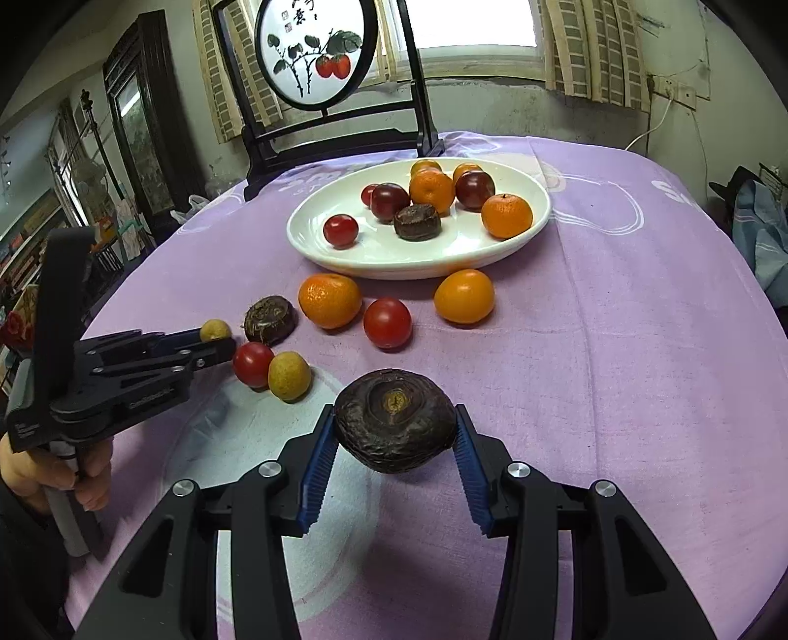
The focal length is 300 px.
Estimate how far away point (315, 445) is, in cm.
9.1
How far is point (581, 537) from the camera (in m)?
0.057
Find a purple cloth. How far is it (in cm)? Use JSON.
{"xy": [630, 354], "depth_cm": 15.0}
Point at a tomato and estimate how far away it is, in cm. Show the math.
Position in the image: (387, 318)
Endpoints: (387, 298), (387, 348)
Span in pixels = 348 - 298 = 50 px
Actual span ~ 3.1 cm
Distance = focal length * actual span / span in pixels = 300 * 3.1 / 50 = 18.6 cm
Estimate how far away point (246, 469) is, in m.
0.149
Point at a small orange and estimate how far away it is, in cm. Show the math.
Position in the image: (329, 299)
Endpoints: (298, 301), (361, 301)
Span in pixels = 361 - 298 = 63 px
Actual span ~ 4.3 cm
Distance = focal length * actual span / span in pixels = 300 * 4.3 / 63 = 20.5 cm
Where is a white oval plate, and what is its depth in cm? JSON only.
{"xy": [378, 254], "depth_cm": 25.5}
